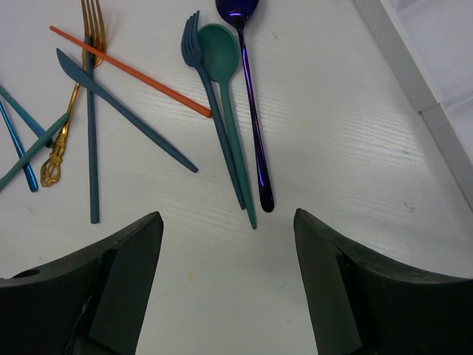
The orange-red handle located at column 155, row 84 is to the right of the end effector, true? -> No
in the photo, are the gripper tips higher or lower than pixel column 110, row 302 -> The gripper tips are higher in the photo.
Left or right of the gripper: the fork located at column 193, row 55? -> Left, no doubt.
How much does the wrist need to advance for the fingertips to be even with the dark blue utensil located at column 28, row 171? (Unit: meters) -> About 0.131 meters.
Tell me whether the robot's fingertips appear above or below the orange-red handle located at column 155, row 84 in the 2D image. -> The robot's fingertips appear below the orange-red handle located at column 155, row 84 in the 2D image.
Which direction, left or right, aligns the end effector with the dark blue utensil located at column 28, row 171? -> The dark blue utensil located at column 28, row 171? left.
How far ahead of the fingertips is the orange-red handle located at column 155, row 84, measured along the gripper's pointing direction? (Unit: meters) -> 0.157 meters or so.
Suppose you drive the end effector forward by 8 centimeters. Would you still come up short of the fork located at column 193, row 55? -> Yes
